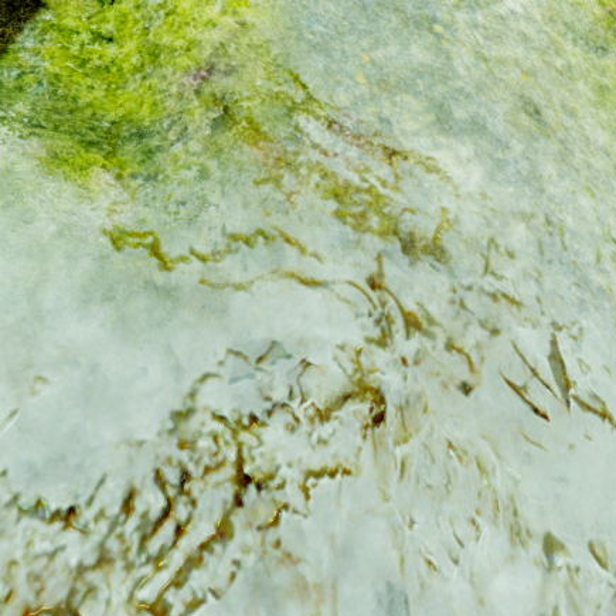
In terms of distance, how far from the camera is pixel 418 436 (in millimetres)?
2201

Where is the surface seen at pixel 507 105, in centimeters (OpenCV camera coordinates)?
(134, -136, 291)

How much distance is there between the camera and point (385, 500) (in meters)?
2.14

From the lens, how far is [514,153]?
9.12 feet

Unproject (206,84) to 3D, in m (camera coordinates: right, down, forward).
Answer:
(-0.58, -1.27, 2.44)

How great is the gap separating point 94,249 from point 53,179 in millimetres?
431

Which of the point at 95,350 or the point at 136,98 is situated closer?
the point at 95,350

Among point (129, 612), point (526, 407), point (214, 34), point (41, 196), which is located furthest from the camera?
point (214, 34)

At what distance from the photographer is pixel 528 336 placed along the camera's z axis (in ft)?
7.89

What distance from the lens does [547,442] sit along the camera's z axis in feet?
7.46

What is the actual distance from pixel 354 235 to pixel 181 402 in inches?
46.4

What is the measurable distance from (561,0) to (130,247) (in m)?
4.16

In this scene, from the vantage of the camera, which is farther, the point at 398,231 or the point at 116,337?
the point at 398,231

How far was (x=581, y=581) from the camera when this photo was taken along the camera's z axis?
2.16 metres

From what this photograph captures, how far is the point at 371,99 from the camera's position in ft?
8.62

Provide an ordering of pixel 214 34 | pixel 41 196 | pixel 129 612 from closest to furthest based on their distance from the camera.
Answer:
pixel 129 612 < pixel 41 196 < pixel 214 34

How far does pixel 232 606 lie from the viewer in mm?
1955

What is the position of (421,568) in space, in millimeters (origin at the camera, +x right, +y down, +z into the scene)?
(493, 1121, 2115)

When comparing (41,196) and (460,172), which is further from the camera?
(460,172)

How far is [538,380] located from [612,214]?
1358mm

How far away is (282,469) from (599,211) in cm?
249

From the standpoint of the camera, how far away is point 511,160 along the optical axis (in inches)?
108

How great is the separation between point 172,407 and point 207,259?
2.33 feet
